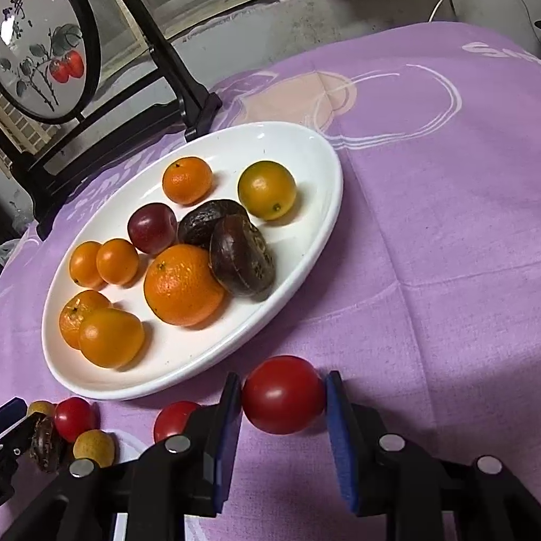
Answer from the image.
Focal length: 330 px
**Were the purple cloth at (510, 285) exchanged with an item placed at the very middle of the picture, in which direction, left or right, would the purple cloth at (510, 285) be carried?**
left

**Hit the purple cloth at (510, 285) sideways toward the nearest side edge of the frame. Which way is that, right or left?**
right

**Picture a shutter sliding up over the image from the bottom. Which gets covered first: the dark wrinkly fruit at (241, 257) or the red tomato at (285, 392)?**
the red tomato

